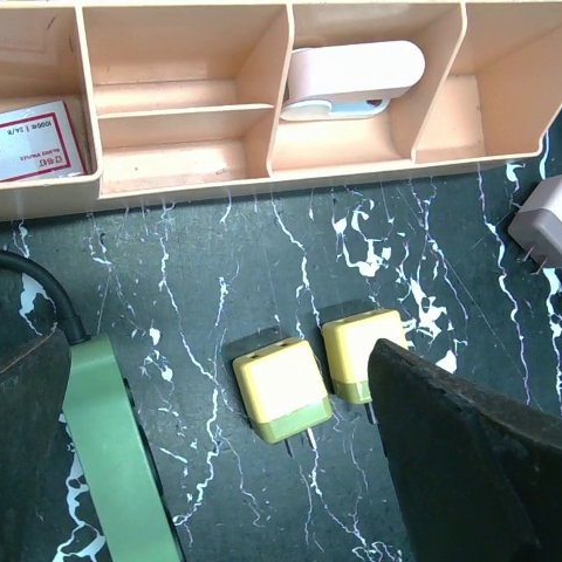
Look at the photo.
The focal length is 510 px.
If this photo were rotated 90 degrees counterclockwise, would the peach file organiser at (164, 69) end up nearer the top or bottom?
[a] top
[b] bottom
[b] bottom
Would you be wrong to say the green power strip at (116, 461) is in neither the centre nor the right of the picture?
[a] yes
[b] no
[b] no
